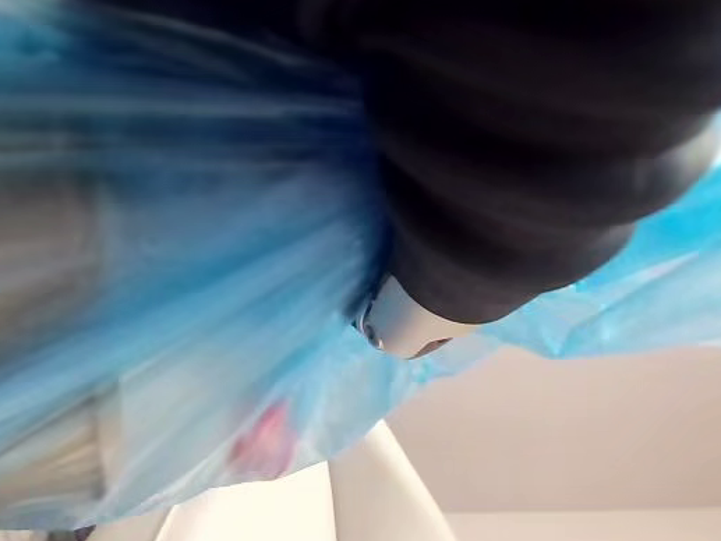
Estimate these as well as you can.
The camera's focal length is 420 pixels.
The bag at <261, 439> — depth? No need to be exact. 105 millimetres
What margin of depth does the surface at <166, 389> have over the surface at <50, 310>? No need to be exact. 25 millimetres
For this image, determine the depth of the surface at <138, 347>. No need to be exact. 79 millimetres
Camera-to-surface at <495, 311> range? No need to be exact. 74 millimetres
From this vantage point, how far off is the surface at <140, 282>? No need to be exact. 69 millimetres
